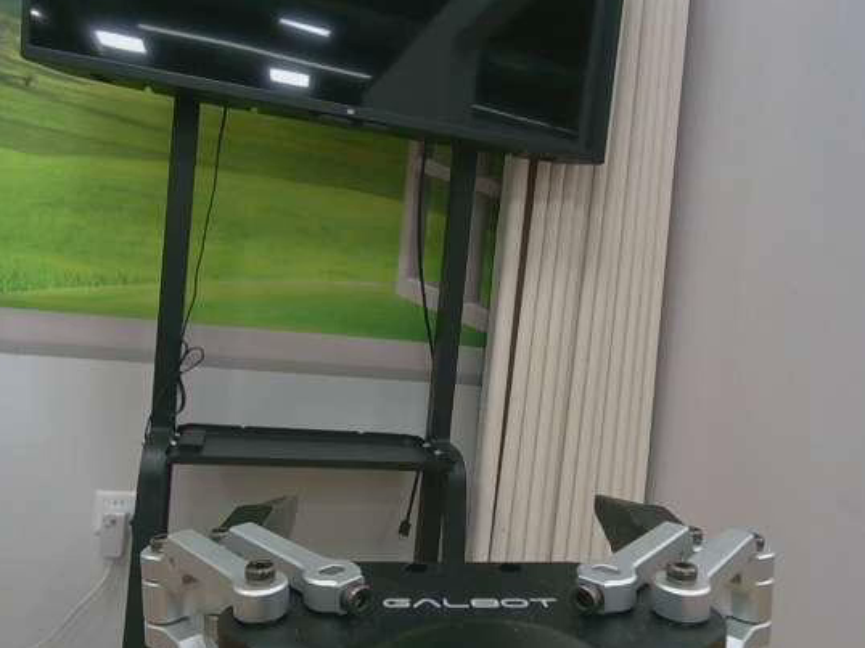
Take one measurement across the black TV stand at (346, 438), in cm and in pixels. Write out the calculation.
True size ≈ 55.4 cm
Edges: (150, 419), (456, 449)
Size in pixels = sqrt((456 - 150)^2 + (449 - 419)^2) = 307 px
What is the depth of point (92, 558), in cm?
122.7
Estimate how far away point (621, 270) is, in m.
1.260
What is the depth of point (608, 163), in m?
1.236
